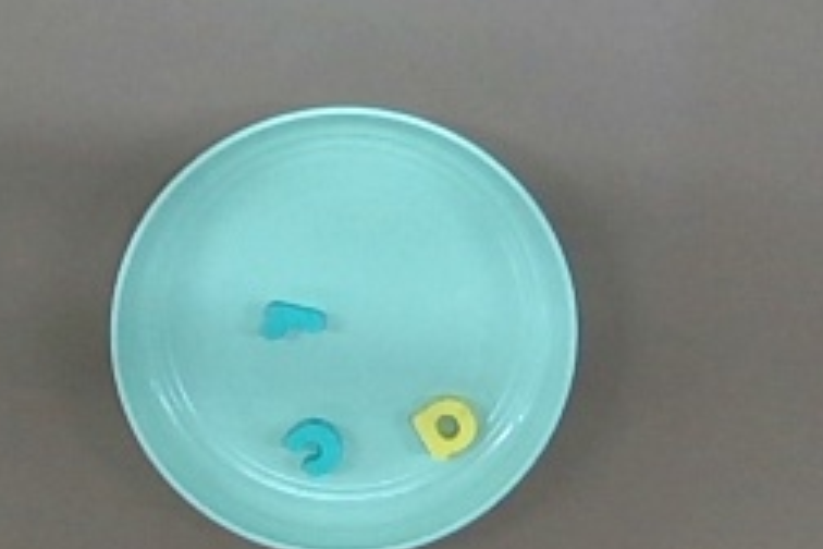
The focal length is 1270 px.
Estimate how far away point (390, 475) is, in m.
0.565
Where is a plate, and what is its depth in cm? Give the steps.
Location: (341, 295)
Edges: (112, 333), (576, 333)
Span in the image = 576 − 112 = 464 px
Actual span ≈ 19.8 cm
Distance = focal length × actual span ÷ span in the image = 1270 × 19.8 ÷ 464 = 54.2 cm
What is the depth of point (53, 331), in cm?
56.3
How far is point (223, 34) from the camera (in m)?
0.547
